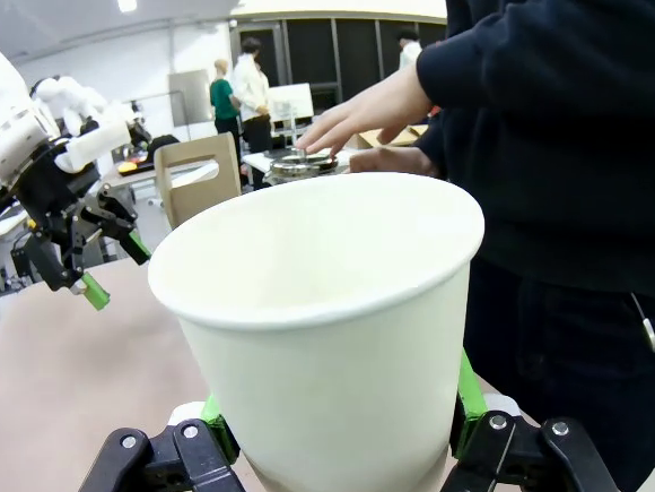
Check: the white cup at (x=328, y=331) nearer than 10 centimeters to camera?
Yes.
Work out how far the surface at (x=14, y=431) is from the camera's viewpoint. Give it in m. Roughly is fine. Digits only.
0.31
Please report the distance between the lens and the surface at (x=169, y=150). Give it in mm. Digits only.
451
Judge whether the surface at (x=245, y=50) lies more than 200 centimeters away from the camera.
Yes.
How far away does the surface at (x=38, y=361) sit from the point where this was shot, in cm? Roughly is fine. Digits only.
44
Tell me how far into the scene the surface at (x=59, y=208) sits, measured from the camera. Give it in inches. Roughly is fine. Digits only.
14
